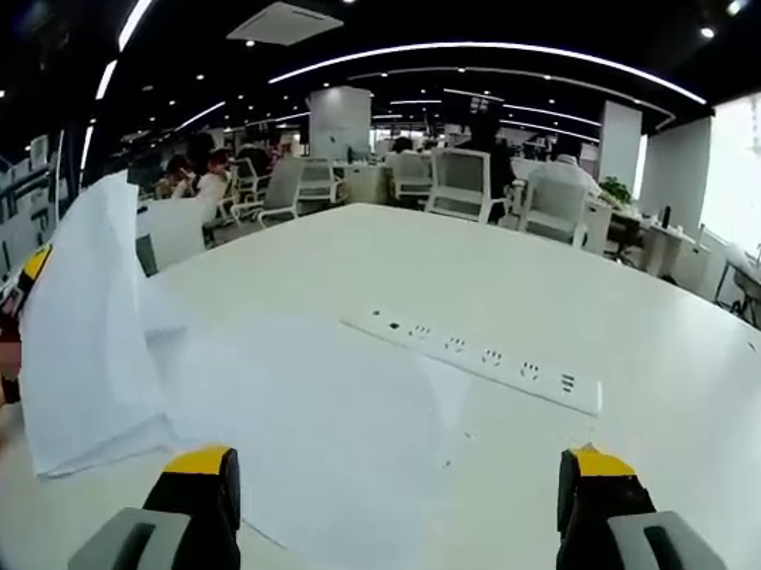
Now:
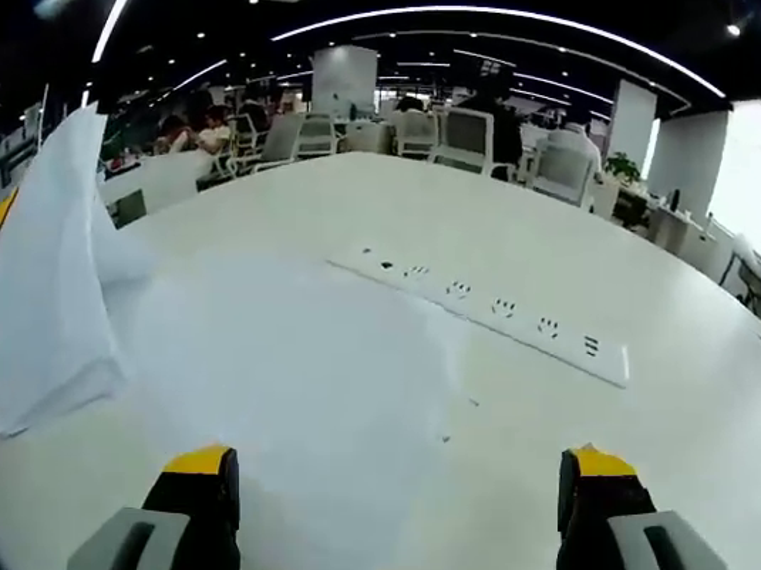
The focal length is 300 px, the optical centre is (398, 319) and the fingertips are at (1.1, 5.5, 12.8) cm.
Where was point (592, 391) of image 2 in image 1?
[568, 422]
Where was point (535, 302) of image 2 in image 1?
[522, 349]
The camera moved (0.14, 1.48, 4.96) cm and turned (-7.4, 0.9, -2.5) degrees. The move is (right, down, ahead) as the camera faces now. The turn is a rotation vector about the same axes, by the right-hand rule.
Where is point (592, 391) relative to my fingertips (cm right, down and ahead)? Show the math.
Same point in image 1: (568, 422)
Lens distortion: large, but it has little effect on this depth
With the camera's turn undone = (568, 422) rotated by (7.4, -0.9, 2.5) degrees = (552, 386)
Disparity in x = 552 - 592 = -40 px
Pixels from centre = 552 - 398 = 154 px
Depth = (focal length * move right - pixels from centre * move ahead) / disparity = (300 * 0.14 - 154 * 4.96) / (-40) = (42 - 763.84) / (-40) = -721.84 / (-40) = 18.0 cm
Right of the camera ~ 14.0 cm
Down from the camera ~ 5.3 cm
From the fingertips = (right, down, depth) - fingertips = (14.0, 5.3, 18.0) - (1.1, 5.5, 12.8) = (12.9, -0.2, 5.2) cm
Between the fingers? no
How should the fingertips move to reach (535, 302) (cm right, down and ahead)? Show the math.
Same point in image 1: (522, 349)
Lens distortion: small
With the camera's turn undone = (522, 349) rotated by (7.4, -0.9, 2.5) degrees = (515, 315)
Disparity in x = 515 - 535 = -20 px
Pixels from centre = 515 - 398 = 117 px
Depth = (focal length * move right - pixels from centre * move ahead) / disparity = (300 * 0.14 - 117 * 4.96) / (-20) = (42 - 580.32) / (-20) = -538.32 / (-20) = 26.9 cm
Right of the camera ~ 13.2 cm
Down from the camera ~ -1.7 cm
From the fingertips = (right, down, depth) - fingertips = (13.2, -1.7, 26.9) - (1.1, 5.5, 12.8) = (12.1, -7.2, 14.1) cm
Between the fingers? no
